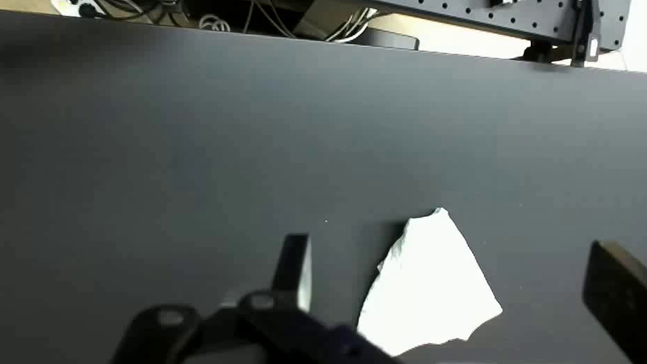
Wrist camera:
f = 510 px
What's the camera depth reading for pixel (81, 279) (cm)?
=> about 59.7 cm
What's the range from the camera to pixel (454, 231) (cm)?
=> about 64.9 cm
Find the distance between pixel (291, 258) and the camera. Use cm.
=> about 13.9 cm
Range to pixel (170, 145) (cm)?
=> about 59.1 cm
